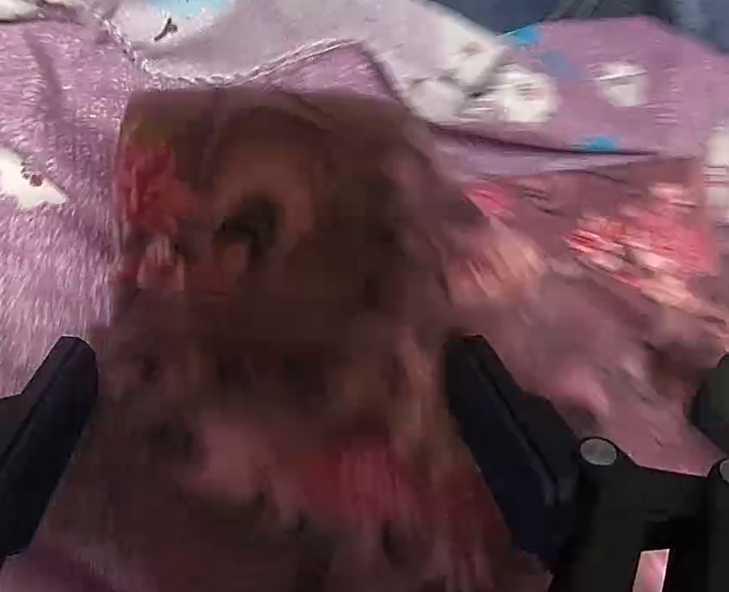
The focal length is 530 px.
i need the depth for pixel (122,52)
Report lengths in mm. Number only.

116

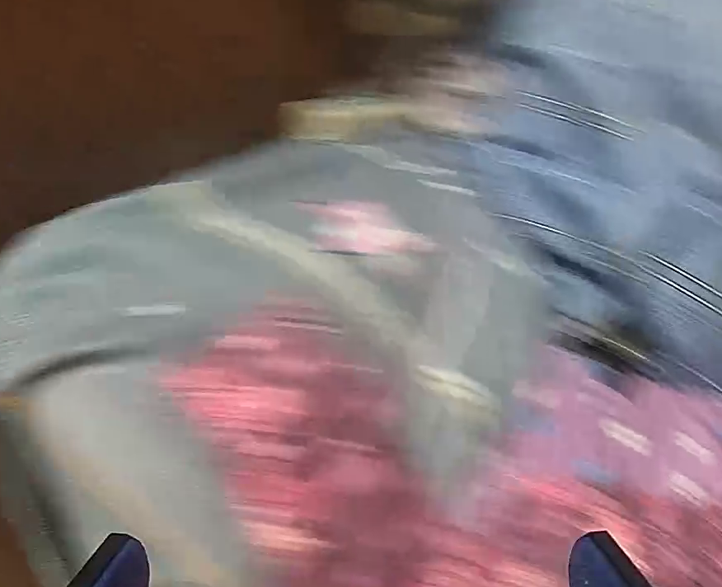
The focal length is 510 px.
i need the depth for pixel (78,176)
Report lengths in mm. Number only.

334

